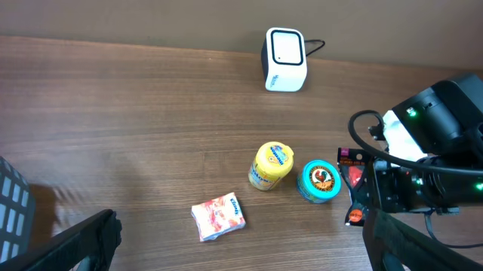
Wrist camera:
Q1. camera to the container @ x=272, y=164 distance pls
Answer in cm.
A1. 36.5

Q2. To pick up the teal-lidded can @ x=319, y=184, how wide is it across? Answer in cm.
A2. 7.0

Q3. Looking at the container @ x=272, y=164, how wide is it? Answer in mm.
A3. 52

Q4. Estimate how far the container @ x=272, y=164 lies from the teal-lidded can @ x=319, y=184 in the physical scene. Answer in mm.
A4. 114

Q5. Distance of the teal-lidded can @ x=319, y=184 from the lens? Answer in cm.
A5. 42.3

